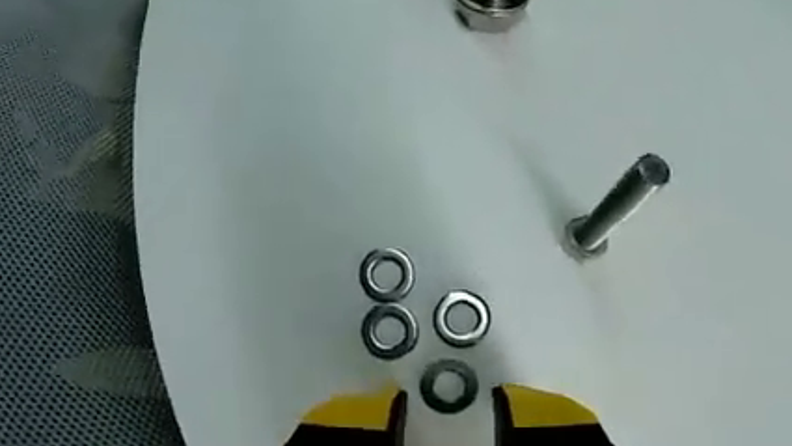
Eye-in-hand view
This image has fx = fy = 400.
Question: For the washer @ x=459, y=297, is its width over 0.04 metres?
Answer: no

